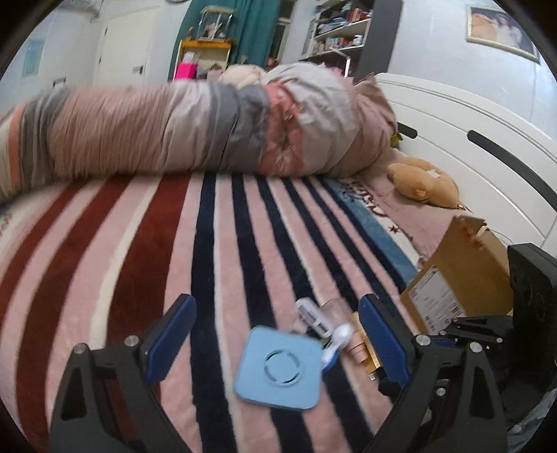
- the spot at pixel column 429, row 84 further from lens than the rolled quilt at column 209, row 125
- yes
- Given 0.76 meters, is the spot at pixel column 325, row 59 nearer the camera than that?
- no
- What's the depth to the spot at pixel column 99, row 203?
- 0.32 meters
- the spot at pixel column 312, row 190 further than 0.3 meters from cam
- yes
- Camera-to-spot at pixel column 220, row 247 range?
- 0.33 meters
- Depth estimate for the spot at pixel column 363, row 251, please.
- 0.40 meters
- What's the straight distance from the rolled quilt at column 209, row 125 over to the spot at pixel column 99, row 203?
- 0.30 meters
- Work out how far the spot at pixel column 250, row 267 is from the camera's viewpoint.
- 0.31 meters
